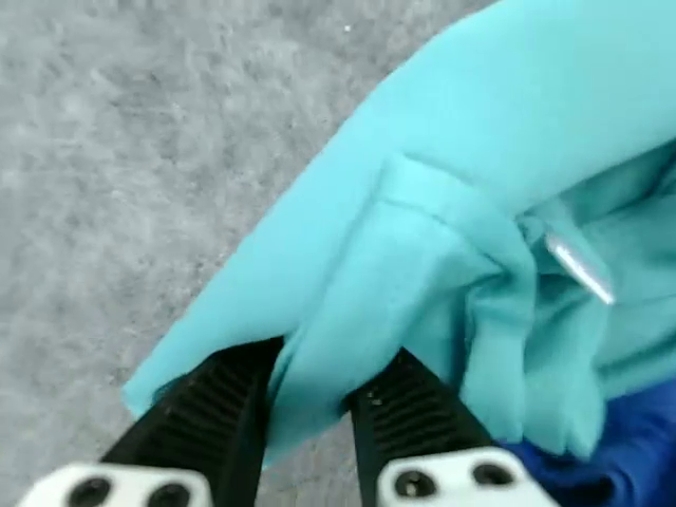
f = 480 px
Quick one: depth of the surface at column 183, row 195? 14.5 cm, roughly.
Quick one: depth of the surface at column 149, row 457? 8.0 cm, roughly.
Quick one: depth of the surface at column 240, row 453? 8.6 cm, roughly.
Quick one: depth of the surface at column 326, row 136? 14.0 cm, roughly.
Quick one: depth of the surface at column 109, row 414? 17.0 cm, roughly.
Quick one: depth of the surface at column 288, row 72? 13.5 cm, roughly.
